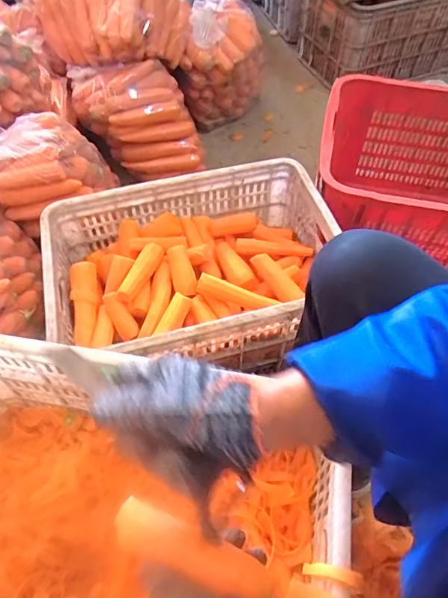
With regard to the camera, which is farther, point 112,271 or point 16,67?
point 16,67

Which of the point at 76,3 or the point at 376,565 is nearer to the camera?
the point at 376,565

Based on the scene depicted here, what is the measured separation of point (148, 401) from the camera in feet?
1.026

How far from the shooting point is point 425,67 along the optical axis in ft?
6.026

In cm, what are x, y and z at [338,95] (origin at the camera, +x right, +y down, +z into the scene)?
(28.4, -50.1, 109.6)

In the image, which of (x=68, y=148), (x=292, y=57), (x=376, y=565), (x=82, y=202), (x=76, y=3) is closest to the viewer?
(x=376, y=565)

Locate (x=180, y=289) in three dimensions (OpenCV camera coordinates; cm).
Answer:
(-8.3, -1.9, 85.0)

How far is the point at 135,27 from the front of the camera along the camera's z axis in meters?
1.127

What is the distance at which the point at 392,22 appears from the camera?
1.561 m

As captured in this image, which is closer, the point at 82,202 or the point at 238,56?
the point at 82,202

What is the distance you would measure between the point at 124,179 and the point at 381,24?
1.070m

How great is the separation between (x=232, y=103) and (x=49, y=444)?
47.95 inches

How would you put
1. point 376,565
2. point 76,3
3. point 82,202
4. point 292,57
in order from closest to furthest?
1. point 376,565
2. point 82,202
3. point 76,3
4. point 292,57

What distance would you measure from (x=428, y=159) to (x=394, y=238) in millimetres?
900

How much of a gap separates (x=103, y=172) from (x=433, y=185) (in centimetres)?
92.6

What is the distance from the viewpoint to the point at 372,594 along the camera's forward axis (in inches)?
27.29

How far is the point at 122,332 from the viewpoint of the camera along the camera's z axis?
0.816 m

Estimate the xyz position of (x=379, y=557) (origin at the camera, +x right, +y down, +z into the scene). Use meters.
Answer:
(0.263, 0.436, 0.748)

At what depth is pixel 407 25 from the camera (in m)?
1.639

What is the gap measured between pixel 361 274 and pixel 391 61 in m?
1.551

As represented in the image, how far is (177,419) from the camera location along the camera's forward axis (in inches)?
12.06

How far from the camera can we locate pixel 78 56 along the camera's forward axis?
1.208 meters

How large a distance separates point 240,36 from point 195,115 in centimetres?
27.2
